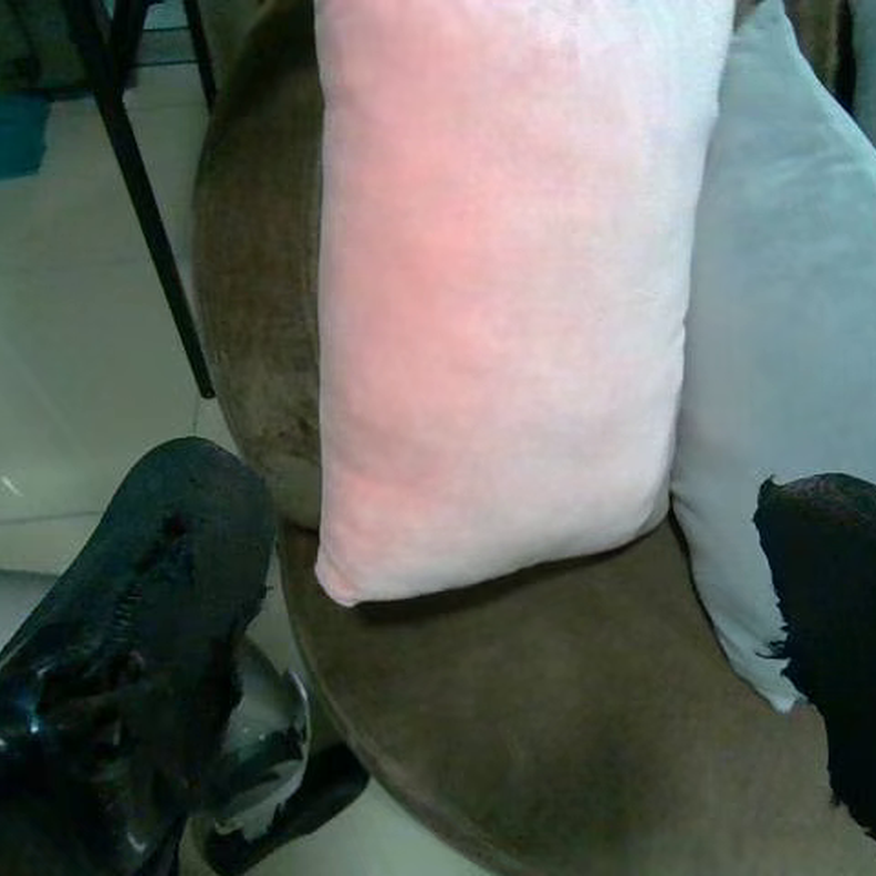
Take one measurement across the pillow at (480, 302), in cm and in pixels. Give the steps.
Actual size ≈ 21.1 cm
Edge pixels: (320, 302), (685, 302)
Size in pixels = 685 - 320 = 365 px
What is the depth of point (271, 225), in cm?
45.6
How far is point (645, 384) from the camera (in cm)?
44.0
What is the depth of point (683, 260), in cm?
43.1
